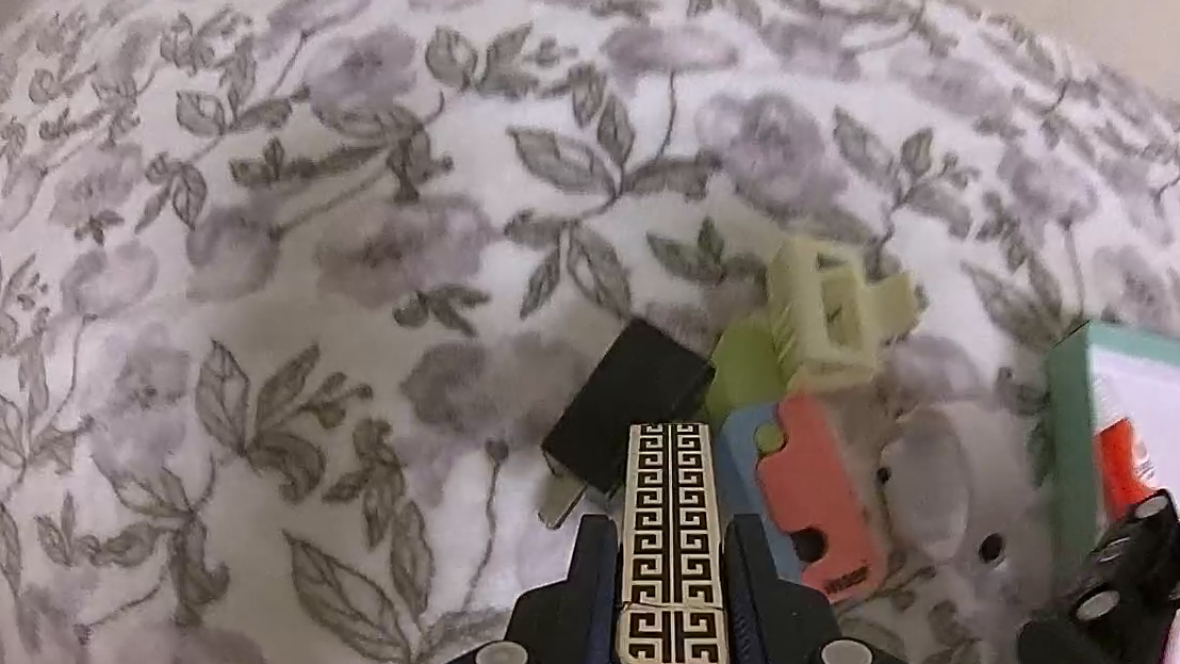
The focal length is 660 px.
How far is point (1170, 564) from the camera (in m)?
0.131
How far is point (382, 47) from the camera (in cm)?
28.9
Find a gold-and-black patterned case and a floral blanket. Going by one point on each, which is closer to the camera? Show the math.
Gold-and-black patterned case: pixel (674, 642), depth ≈ 9.2 cm
Floral blanket: pixel (213, 329), depth ≈ 22.1 cm
Depths: 9.2 < 22.1
Answer: gold-and-black patterned case
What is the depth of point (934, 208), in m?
0.277
